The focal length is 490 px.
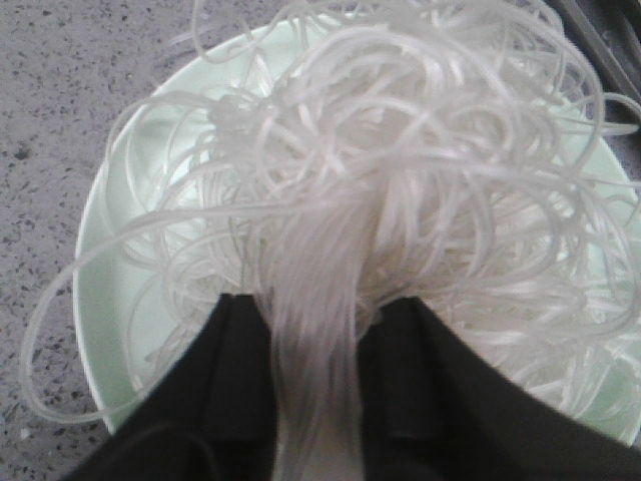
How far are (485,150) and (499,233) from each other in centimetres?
2.2

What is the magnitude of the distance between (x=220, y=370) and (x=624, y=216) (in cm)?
15.0

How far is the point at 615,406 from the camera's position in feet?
0.500

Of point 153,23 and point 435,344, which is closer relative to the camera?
point 435,344

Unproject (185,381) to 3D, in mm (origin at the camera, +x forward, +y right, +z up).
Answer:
(82, -23, -27)

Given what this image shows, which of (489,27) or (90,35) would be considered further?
(90,35)

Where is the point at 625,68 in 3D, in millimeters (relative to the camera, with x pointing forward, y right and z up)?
(186, 114, 56)

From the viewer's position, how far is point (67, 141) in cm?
18.3

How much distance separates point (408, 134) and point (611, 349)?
9.8cm

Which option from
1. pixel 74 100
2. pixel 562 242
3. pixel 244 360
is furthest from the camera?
pixel 74 100

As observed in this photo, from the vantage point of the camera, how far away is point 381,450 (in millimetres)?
78

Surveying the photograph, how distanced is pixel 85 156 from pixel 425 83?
126 mm

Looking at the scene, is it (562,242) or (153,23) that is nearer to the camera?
(562,242)

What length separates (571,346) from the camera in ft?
0.467

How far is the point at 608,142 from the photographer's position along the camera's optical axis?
19.7cm

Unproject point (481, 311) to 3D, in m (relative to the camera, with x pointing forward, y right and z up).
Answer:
(0.130, 0.042, -0.024)

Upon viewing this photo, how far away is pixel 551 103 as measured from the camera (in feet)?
0.548

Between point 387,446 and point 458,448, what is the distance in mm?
10

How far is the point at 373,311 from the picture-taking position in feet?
0.357

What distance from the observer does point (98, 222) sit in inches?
6.06

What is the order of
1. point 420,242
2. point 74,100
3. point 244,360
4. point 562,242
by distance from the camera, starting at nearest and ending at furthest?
point 244,360 < point 420,242 < point 562,242 < point 74,100

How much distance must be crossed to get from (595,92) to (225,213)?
0.494ft

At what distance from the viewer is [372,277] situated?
0.116 metres
